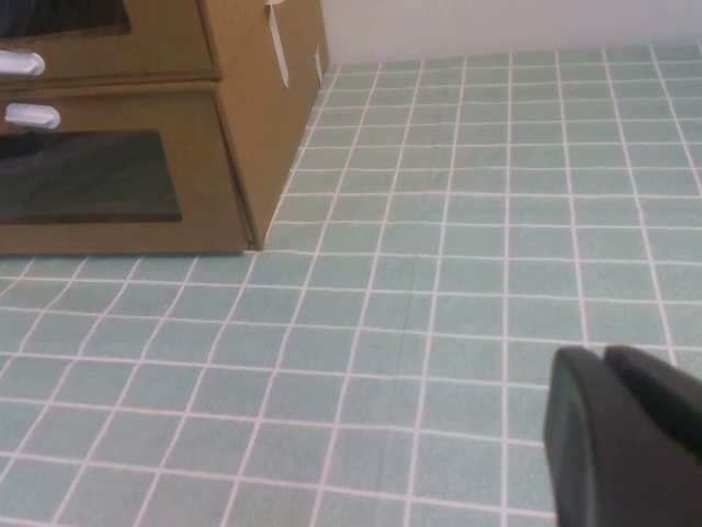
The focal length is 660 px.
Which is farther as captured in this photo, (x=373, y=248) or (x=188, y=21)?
(x=373, y=248)

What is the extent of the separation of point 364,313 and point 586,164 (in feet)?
0.844

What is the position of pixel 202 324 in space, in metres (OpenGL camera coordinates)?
(-0.100, -0.034, -0.479)

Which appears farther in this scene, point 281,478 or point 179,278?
point 179,278

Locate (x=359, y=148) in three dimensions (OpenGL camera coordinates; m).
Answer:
(0.018, 0.127, -0.647)

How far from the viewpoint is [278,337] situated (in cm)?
46.0

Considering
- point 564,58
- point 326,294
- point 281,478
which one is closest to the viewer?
point 281,478

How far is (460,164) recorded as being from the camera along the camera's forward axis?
604 mm

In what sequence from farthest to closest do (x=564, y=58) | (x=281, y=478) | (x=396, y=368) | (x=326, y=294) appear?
(x=564, y=58)
(x=326, y=294)
(x=396, y=368)
(x=281, y=478)

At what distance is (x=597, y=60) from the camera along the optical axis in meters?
0.726

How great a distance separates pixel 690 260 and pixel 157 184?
0.390 m

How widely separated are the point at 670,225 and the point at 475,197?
0.490 feet

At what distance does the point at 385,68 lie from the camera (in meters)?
0.776

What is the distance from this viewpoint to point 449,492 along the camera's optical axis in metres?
0.354

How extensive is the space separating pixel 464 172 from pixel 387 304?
18.2 cm

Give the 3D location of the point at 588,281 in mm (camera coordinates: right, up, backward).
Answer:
(173, -2, -466)

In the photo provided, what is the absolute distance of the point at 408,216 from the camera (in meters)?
0.552

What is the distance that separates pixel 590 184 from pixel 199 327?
0.339 metres

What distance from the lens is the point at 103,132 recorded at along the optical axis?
1.559 ft

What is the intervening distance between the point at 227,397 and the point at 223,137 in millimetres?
182

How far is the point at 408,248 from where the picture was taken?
519 mm

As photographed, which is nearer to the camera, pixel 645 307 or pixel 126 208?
pixel 645 307

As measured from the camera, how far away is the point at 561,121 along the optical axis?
64.0 centimetres
